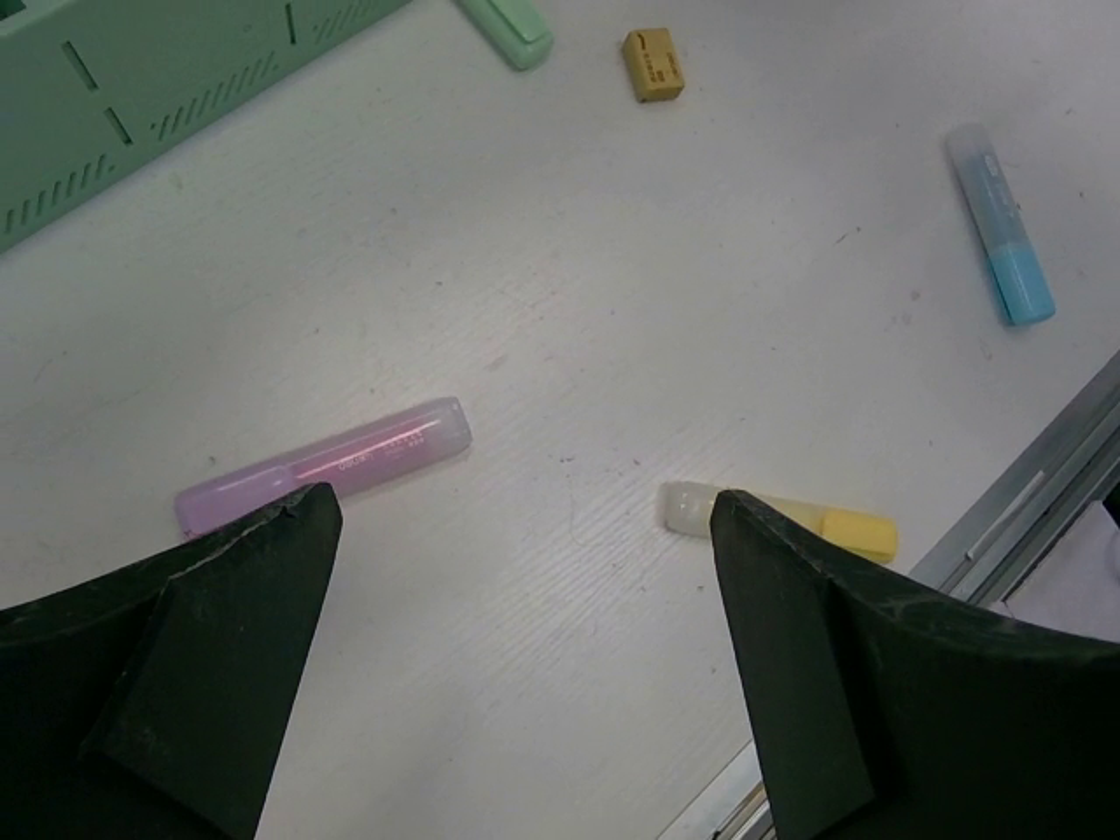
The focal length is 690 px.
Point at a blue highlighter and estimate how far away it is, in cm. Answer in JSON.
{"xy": [1001, 228], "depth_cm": 37.7}
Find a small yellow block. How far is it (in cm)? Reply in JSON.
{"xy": [650, 63], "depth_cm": 33.9}
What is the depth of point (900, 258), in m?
0.375
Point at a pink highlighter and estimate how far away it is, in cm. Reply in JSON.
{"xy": [324, 466], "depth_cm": 27.3}
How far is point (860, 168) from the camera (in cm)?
37.6
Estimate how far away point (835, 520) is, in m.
0.324
